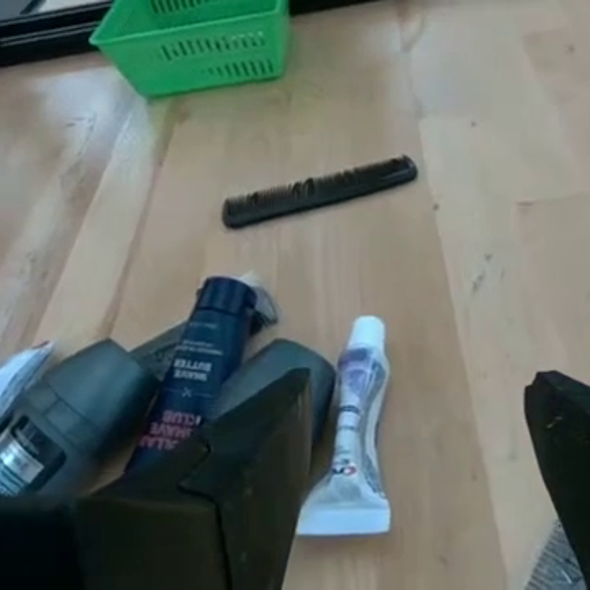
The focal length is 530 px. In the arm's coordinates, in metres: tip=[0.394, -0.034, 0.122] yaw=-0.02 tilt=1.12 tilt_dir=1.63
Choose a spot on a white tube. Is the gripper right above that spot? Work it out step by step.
White tube: pixel (348, 505)
Going straight down, the gripper lands at: (448, 568)
Error right in the picture ≈ -0.033 m
Error up in the picture ≈ 0.017 m
Picture right, in the arm's axes = (cos(yaw), sin(yaw)) = (cos(-0.02), sin(-0.02)) = (1.000, -0.020)
Picture up, in the arm's axes = (-sin(yaw), cos(yaw)) = (0.020, 1.000)
Move = error right · picture right + error up · picture up = -0.033 · (1.000, -0.020) + 0.017 · (0.020, 1.000) = (-0.033, 0.018) m
Target = tip + move = (0.394, -0.034) + (-0.033, 0.018) = (0.361, -0.016) m
Length of the move = √((-0.033)² + 0.018²) = 0.038 m
Lined up (within 0.02 m)? 0.038 ≥ 0.02, so no
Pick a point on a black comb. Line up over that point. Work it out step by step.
Black comb: pixel (322, 190)
Going straight down, the gripper lands at: (448, 568)
Error right in the picture ≈ -0.056 m
Error up in the picture ≈ 0.220 m
Picture right, in the arm's axes = (cos(yaw), sin(yaw)) = (cos(-0.02), sin(-0.02)) = (1.000, -0.020)
Picture up, in the arm's axes = (-sin(yaw), cos(yaw)) = (0.020, 1.000)
Move = error right · picture right + error up · picture up = -0.056 · (1.000, -0.020) + 0.220 · (0.020, 1.000) = (-0.052, 0.221) m
Target = tip + move = (0.394, -0.034) + (-0.052, 0.221) = (0.342, 0.187) m
Length of the move = √((-0.052)² + 0.221²) = 0.227 m
Lined up before the move (within 0.02 m)? 0.227 ≥ 0.02, so no
